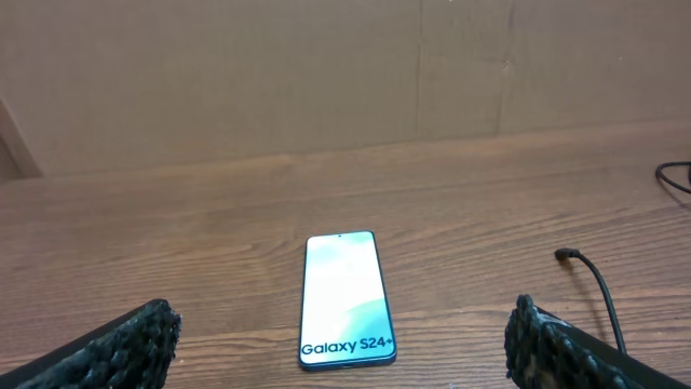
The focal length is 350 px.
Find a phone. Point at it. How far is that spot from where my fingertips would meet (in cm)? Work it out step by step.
Where the fingertips would meet: pixel (343, 319), depth ~ 9.5 cm
Phone: pixel (347, 329), depth ~ 28.1 cm
Ahead = object depth - fingertip depth = 28.1 - 9.5 = 18.6 cm
Right of the fingertips ~ 0.1 cm
Down from the fingertips ~ 7.4 cm
Distance = sqrt(ahead**2 + right**2 + down**2) = sqrt(18.6**2 + 0.1**2 + 7.4**2) = 20.0 cm
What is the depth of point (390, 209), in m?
0.443
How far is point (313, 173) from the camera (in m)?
0.547
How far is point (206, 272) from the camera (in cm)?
36.6
